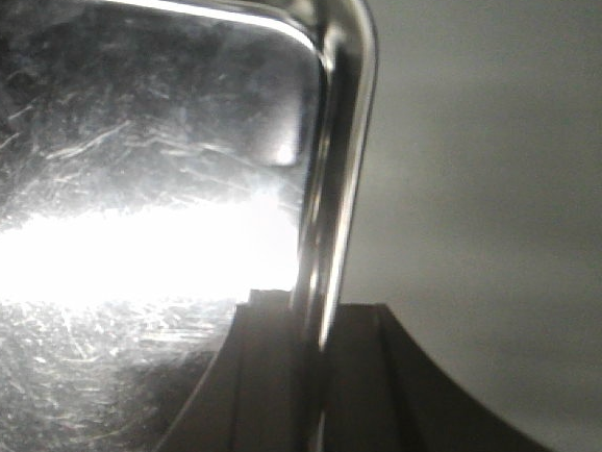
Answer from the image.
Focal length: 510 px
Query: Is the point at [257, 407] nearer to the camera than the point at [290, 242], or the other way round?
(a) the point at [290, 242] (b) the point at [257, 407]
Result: b
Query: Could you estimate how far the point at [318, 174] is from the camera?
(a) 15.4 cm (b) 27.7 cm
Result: a
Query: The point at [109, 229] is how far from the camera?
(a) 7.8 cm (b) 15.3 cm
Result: b
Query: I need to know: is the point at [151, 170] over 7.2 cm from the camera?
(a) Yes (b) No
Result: a
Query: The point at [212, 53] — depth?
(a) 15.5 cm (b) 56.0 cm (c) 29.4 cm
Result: a
